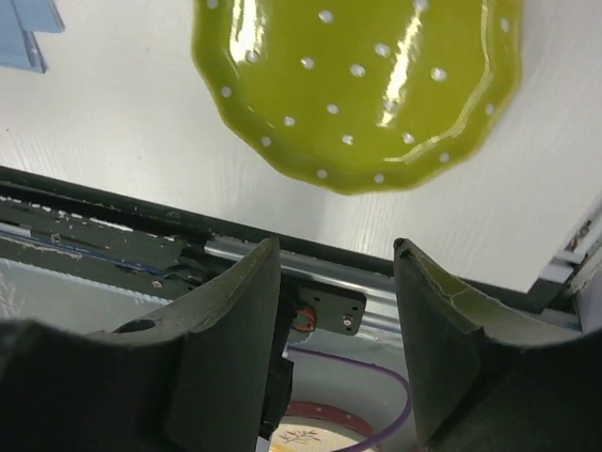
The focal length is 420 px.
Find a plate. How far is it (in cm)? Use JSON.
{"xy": [358, 58], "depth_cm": 25.6}
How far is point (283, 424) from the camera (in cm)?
58.2
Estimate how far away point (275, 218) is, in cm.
37.7
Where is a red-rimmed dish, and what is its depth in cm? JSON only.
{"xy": [311, 434], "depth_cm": 58.9}
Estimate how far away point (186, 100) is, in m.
0.312
